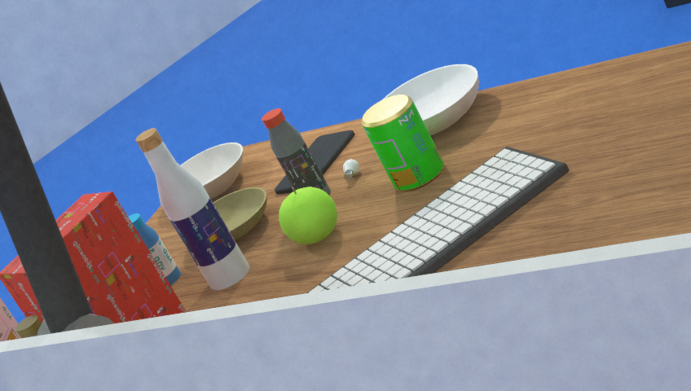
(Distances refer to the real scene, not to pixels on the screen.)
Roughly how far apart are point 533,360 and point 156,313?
2.454 ft

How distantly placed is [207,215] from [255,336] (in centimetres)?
55.8

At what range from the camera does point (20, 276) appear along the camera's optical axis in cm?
173.1

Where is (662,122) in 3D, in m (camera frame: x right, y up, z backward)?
(0.386, 0.089, -1.767)

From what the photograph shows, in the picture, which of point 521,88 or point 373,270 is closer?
point 373,270

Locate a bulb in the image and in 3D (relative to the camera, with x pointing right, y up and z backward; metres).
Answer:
(350, 169), at (0.007, 0.037, -2.032)

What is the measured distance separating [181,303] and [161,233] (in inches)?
12.37

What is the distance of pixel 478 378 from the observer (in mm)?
1270

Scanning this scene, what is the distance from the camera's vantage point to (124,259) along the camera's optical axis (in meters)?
1.831

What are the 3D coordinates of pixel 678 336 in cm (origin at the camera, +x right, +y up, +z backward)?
(26.5, -11.2, -115.6)

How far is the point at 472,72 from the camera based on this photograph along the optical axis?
2070 millimetres

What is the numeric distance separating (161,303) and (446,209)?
390 millimetres

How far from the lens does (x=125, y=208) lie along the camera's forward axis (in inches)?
183.60

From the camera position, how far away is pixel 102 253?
1.805 meters

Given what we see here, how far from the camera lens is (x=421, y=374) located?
1295 millimetres

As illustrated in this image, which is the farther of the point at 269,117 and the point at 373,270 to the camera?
the point at 269,117

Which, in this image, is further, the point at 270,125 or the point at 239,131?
the point at 239,131

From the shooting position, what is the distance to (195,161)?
228.9cm
